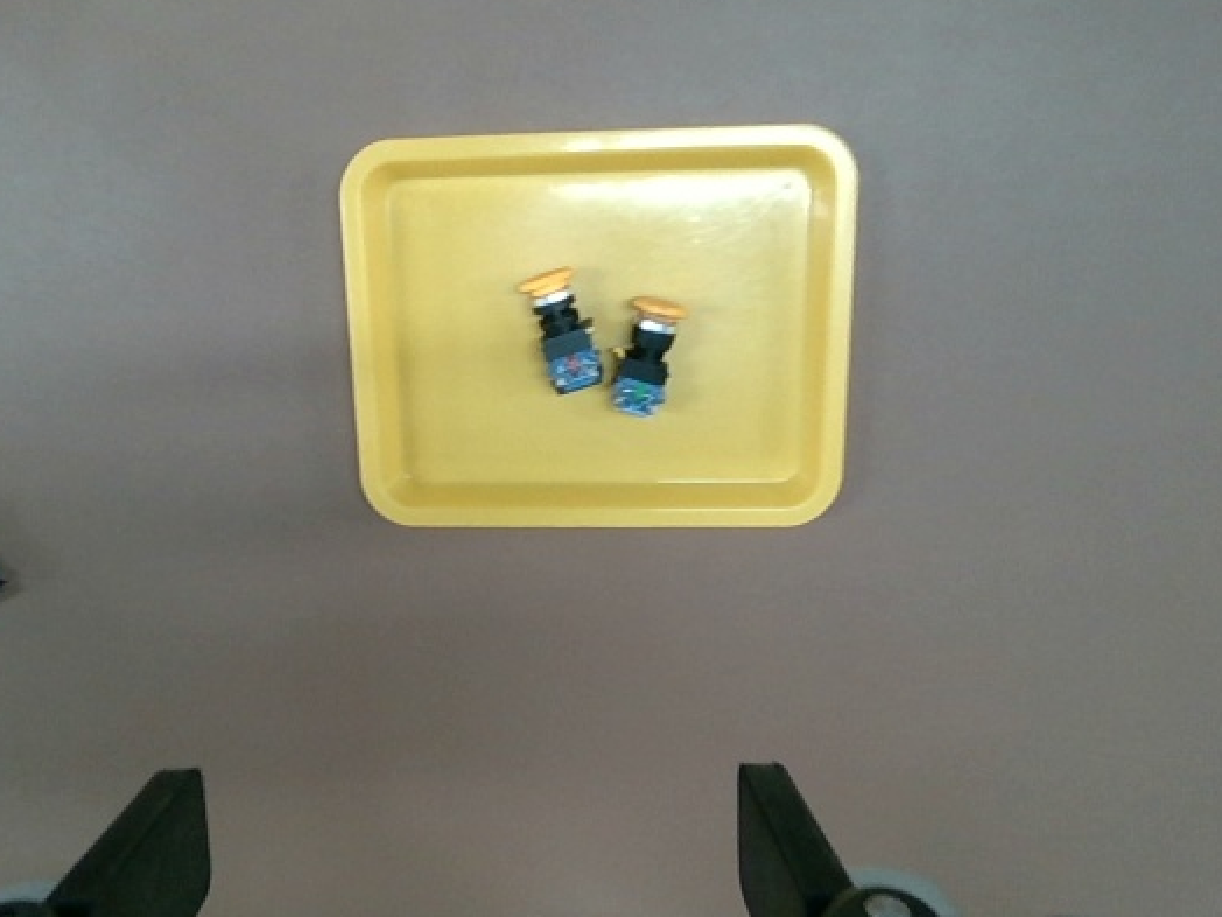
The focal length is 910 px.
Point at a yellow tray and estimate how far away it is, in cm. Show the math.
Pixel: (726, 222)
Edge pixels: (350, 325), (847, 325)
Size in pixels = 847 - 350 = 497 px
Actual size: about 33.3 cm
Depth = focal length * actual size / size in pixels = 910 * 33.3 / 497 = 61.0 cm
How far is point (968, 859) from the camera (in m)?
0.696
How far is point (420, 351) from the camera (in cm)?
64.6
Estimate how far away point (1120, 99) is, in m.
0.560
